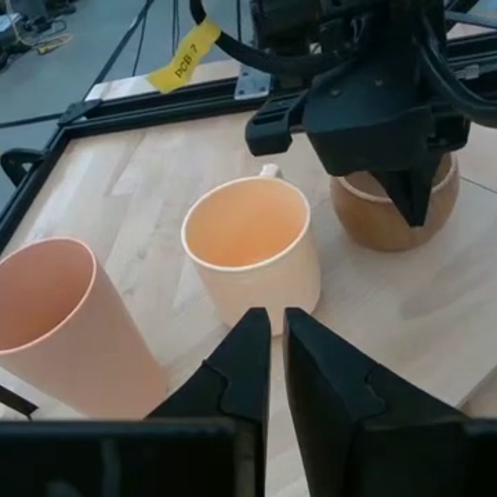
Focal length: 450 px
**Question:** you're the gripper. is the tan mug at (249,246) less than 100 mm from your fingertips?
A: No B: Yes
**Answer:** A: No

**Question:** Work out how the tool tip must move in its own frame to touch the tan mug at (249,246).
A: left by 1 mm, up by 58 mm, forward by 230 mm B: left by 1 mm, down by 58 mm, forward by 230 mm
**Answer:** B: left by 1 mm, down by 58 mm, forward by 230 mm

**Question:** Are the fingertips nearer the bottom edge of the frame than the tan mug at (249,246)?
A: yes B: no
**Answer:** A: yes

